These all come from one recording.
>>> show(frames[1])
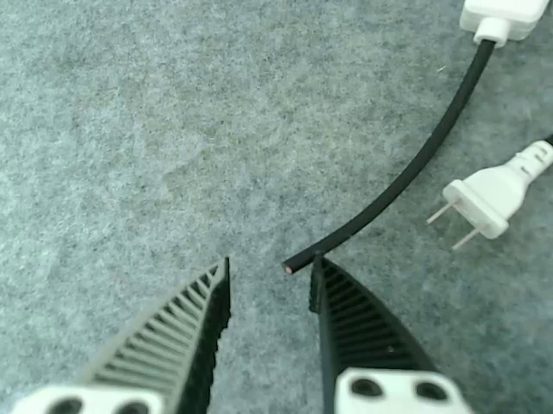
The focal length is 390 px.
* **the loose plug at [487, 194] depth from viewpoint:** 13.8 centimeters
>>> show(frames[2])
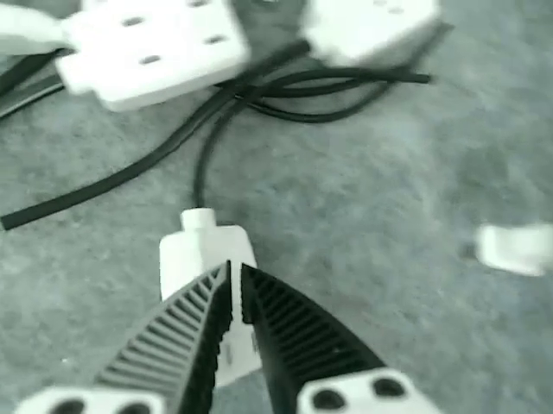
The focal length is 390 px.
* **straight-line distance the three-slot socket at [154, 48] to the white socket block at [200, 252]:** 6.6 centimeters
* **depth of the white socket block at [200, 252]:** 13.2 centimeters
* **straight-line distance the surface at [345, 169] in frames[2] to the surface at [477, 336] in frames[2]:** 9.3 centimeters
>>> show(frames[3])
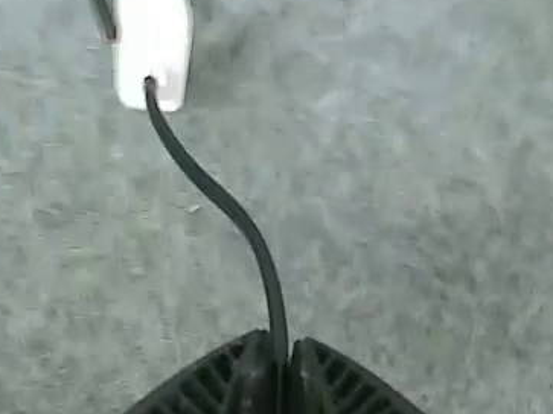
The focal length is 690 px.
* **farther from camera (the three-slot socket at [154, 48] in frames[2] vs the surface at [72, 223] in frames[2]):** The surface at [72, 223] in frames[2]
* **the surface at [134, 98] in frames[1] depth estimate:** 19.2 centimeters
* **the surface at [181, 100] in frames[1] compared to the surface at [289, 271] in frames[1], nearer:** The surface at [289, 271] in frames[1]
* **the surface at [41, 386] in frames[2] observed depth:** 13.5 centimeters
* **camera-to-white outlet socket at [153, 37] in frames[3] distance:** 23.6 centimeters
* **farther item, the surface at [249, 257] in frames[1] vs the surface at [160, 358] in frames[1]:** The surface at [249, 257] in frames[1]
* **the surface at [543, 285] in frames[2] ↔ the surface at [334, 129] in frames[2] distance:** 12.0 centimeters
